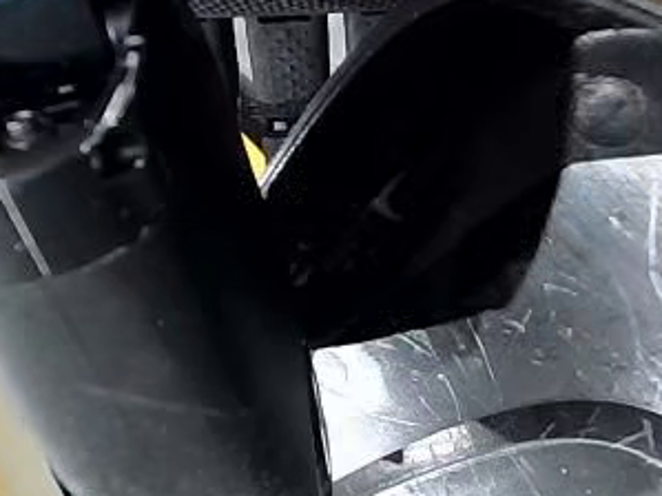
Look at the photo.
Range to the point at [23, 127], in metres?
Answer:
0.053 m.
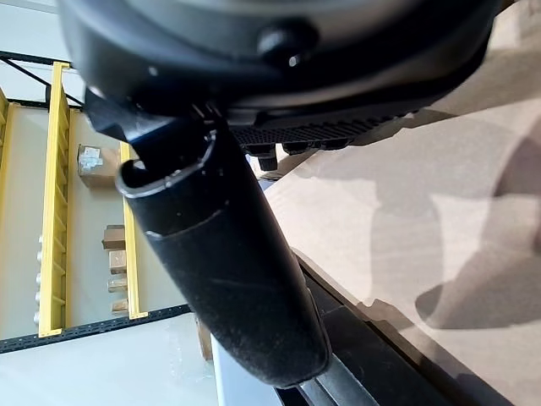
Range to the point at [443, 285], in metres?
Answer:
0.101 m.
